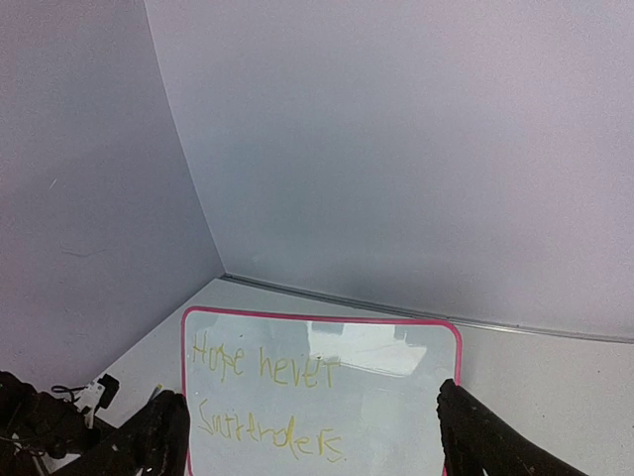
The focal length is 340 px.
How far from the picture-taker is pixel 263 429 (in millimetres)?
374

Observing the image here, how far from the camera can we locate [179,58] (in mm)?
736

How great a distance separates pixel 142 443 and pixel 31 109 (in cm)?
80.6

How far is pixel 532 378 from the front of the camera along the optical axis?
1.525 ft

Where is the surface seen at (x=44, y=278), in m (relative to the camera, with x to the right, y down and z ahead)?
(-0.597, 0.088, 0.606)

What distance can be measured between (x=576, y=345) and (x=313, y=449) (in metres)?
0.516

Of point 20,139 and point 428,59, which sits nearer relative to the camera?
point 428,59

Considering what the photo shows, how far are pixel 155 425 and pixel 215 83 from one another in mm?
783

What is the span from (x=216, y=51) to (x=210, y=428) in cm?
73.2

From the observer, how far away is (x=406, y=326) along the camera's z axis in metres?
0.331

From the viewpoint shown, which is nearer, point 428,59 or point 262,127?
point 428,59

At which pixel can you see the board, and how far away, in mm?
(396,397), 325 mm

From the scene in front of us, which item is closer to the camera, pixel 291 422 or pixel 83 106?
pixel 291 422

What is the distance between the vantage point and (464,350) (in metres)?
0.570

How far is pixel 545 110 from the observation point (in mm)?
397

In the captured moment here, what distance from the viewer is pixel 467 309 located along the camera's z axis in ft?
2.116

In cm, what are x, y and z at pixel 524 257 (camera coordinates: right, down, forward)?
(38.4, 3.3, 52.7)

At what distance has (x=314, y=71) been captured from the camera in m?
0.578
